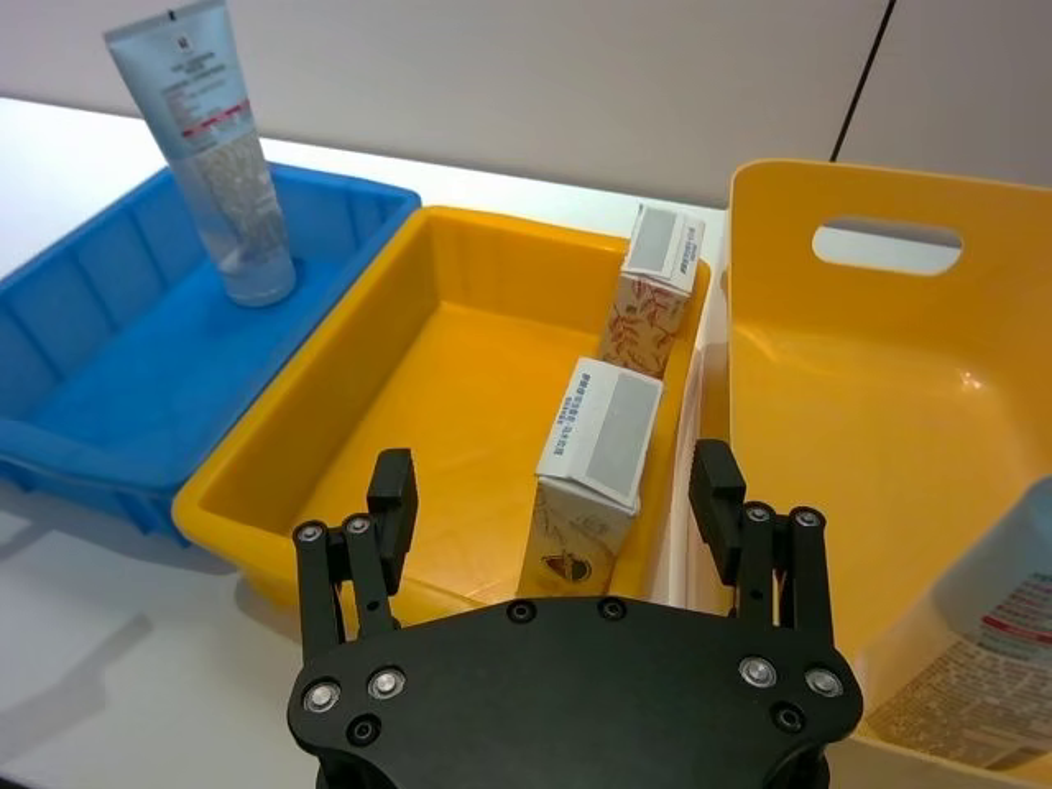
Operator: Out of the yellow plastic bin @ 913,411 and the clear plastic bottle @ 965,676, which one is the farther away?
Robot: the yellow plastic bin
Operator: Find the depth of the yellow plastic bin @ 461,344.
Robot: ~16.3 in
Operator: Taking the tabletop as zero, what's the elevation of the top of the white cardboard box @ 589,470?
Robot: ~4.3 in
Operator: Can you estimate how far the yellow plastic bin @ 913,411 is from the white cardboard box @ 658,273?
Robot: ~7.9 in
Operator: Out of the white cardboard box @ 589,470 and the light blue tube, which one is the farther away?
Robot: the light blue tube
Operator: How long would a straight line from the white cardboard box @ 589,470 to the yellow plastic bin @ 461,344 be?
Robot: ~8.4 in
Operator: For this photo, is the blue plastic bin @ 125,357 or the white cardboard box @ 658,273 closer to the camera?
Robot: the white cardboard box
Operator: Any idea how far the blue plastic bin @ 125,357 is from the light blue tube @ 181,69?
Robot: ~6.8 in
